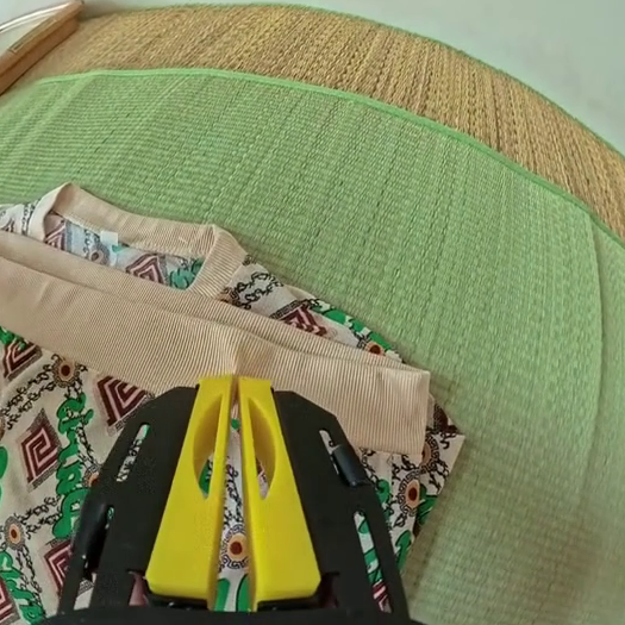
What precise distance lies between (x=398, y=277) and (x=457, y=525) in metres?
0.179

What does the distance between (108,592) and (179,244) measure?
0.235 metres

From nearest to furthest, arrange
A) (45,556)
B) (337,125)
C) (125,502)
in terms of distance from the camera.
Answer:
(125,502) → (45,556) → (337,125)

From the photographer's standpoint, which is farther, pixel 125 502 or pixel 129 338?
pixel 129 338

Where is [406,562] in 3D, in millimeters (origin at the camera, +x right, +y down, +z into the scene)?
(69, 152, 172)

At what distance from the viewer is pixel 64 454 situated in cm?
16.2

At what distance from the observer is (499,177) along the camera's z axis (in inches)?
12.61

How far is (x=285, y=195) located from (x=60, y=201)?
207 mm

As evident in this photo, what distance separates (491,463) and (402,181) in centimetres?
23.7

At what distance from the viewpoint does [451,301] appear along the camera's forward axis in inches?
9.90

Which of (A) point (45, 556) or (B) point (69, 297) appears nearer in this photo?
(A) point (45, 556)

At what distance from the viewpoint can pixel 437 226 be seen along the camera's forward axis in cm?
27.8

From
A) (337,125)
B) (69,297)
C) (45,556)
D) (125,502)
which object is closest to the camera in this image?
(125,502)

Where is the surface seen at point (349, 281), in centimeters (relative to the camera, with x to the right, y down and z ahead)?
(2.7, -2.3, 24.6)

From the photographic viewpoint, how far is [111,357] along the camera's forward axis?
194 mm

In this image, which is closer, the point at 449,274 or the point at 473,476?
the point at 473,476

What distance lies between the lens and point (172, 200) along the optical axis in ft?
0.854

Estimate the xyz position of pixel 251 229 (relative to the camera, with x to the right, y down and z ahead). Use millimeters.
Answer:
(-45, -65, 255)

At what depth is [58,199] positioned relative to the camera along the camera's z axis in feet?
0.814

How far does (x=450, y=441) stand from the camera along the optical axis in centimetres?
20.3

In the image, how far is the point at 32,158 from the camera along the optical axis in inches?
10.97

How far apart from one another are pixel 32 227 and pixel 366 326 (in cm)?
30.1

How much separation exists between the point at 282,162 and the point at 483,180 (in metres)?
0.198
